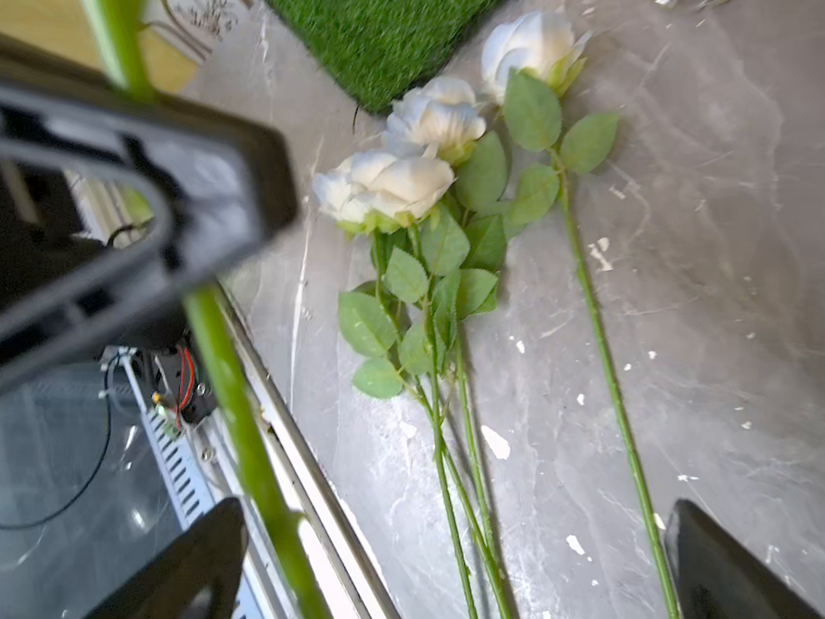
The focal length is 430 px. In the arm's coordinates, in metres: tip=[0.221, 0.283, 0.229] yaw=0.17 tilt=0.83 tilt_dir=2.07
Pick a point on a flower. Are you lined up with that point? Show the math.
Flower: pixel (433, 115)
Where the gripper would land, going straight down: (556, 459)
Gap right in the picture ≈ -0.071 m
Gap up in the picture ≈ 0.232 m
Picture right, in the arm's axes = (cos(yaw), sin(yaw)) = (cos(0.17), sin(0.17)) = (0.986, 0.169)
Picture up, in the arm's axes = (-sin(yaw), cos(yaw)) = (-0.169, 0.986)
Move = gap right × picture right + gap up × picture up = -0.071 × (0.986, 0.169) + 0.232 × (-0.169, 0.986) = (-0.109, 0.217) m
New position = tip + move = (0.221, 0.283) + (-0.109, 0.217) = (0.112, 0.500) m
Distance to move = √((-0.109)² + 0.217²) = 0.243 m
Lined up (within 0.02 m)? 0.243 ≥ 0.02, so no
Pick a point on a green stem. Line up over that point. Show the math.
Green stem: pixel (564, 178)
Where the gripper would land, going straight down: (556, 459)
Gap right in the picture ≈ 0.021 m
Gap up in the picture ≈ 0.186 m
Picture right, in the arm's axes = (cos(yaw), sin(yaw)) = (cos(0.17), sin(0.17)) = (0.986, 0.169)
Picture up, in the arm's axes = (-sin(yaw), cos(yaw)) = (-0.169, 0.986)
Move = gap right × picture right + gap up × picture up = 0.021 × (0.986, 0.169) + 0.186 × (-0.169, 0.986) = (-0.011, 0.187) m
New position = tip + move = (0.221, 0.283) + (-0.011, 0.187) = (0.210, 0.470) m
Distance to move = √((-0.011)² + 0.187²) = 0.187 m
Already lined up (within 0.02 m)? 0.187 ≥ 0.02, so no
